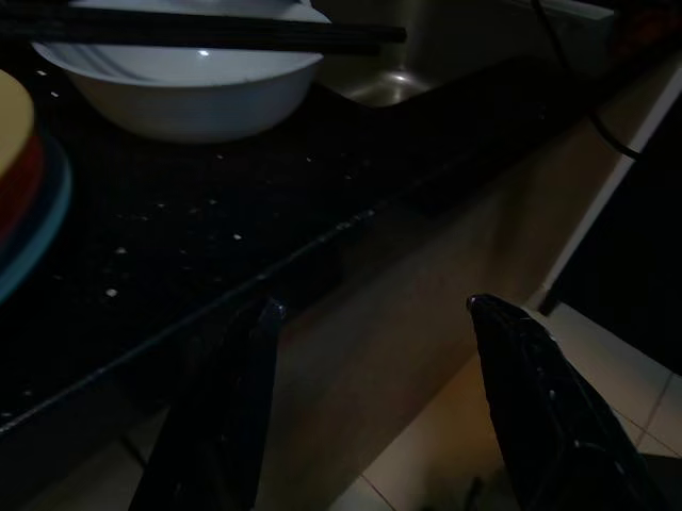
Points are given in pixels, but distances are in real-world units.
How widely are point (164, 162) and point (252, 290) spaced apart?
9.8 centimetres

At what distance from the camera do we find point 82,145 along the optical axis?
0.22 metres

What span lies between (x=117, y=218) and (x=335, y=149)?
0.12m

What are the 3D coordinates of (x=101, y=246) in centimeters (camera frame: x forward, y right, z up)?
(17.3, -10.0, 0.2)

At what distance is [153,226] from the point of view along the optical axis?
185mm

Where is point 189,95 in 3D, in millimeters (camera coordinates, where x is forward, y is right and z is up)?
(207, -77, 78)

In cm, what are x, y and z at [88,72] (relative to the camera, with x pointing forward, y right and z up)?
(19.5, -12.0, 8.4)

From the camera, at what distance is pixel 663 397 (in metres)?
1.12

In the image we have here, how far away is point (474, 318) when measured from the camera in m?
0.10

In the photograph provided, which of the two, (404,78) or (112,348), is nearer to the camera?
(112,348)

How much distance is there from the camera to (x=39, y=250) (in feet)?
0.53

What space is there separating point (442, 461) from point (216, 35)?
3.006ft

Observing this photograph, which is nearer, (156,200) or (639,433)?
(156,200)

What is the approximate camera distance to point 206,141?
0.23 m

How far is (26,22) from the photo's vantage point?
0.20m

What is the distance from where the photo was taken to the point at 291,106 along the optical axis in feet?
0.84

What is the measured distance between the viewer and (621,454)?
6.2 centimetres

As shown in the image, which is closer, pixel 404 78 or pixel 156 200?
pixel 156 200

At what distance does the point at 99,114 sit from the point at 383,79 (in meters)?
0.56

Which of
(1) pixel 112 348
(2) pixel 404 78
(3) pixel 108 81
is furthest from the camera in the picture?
(2) pixel 404 78

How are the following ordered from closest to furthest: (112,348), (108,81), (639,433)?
(112,348) < (108,81) < (639,433)

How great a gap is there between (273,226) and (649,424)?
126.2 centimetres

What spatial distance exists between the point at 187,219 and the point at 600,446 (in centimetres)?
17.5
